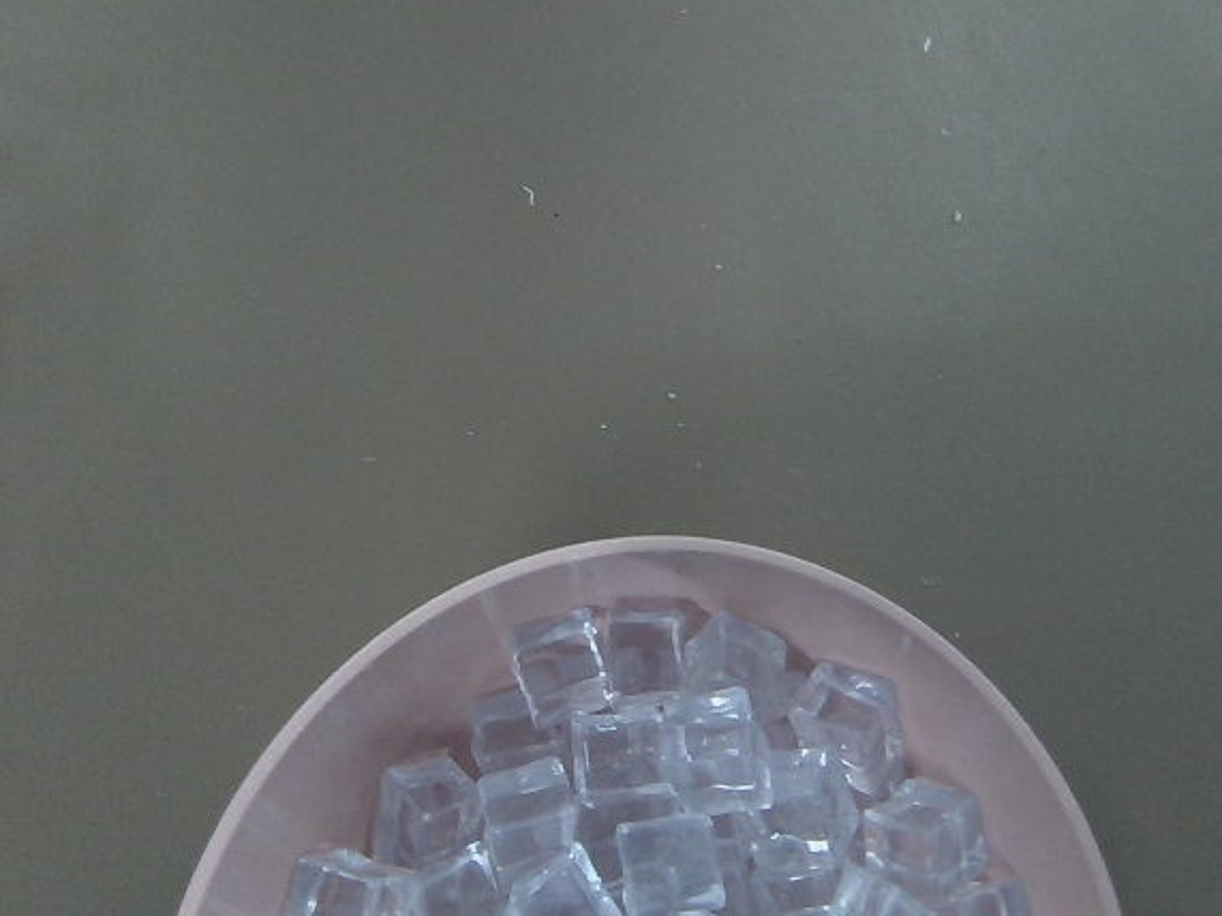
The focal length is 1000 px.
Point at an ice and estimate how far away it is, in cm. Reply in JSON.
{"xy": [844, 711], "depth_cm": 25.4}
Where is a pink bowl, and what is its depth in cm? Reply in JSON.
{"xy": [401, 692], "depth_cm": 23.1}
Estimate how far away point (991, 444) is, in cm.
34.3
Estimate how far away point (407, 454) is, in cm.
31.4
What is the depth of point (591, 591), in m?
0.24
